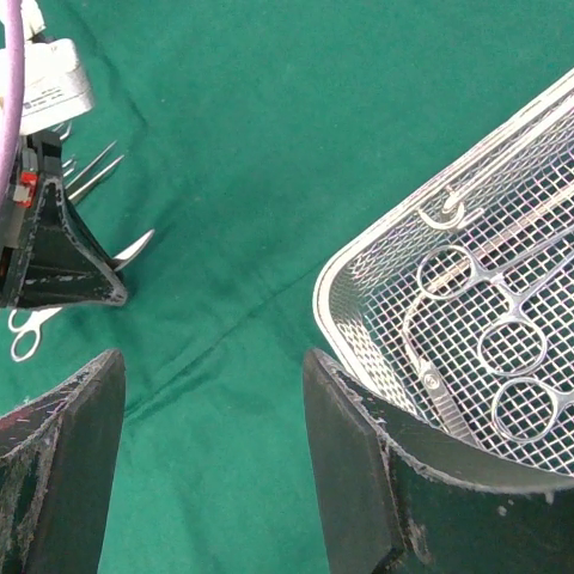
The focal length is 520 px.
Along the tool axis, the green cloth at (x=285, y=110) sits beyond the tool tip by twenty-three centimetres.
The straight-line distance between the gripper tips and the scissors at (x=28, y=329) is thirty-one centimetres.
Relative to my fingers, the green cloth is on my right.
